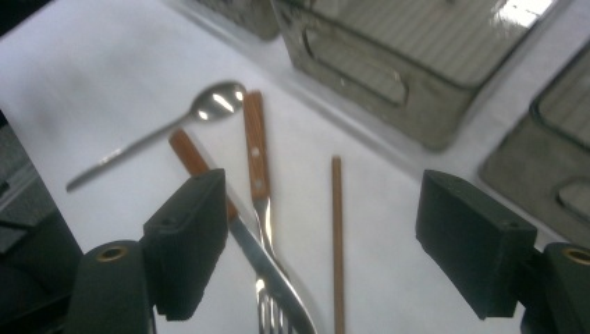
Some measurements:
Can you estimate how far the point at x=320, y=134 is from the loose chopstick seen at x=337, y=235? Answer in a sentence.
The actual distance between the loose chopstick seen at x=337, y=235 and the point at x=320, y=134 is close to 8.0 cm.
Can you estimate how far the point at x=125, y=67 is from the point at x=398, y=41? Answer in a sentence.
The actual distance between the point at x=398, y=41 and the point at x=125, y=67 is close to 27.4 cm.
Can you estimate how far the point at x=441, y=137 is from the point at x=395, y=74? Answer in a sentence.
The actual distance between the point at x=395, y=74 and the point at x=441, y=137 is close to 5.4 cm.
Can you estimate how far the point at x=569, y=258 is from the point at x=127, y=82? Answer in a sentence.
The actual distance between the point at x=127, y=82 and the point at x=569, y=258 is close to 35.1 cm.
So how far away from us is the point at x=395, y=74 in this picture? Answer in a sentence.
The point at x=395, y=74 sits 17.2 cm from the camera.
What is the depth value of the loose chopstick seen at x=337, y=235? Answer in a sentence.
The distance between the lens and the loose chopstick seen at x=337, y=235 is 20.5 cm.
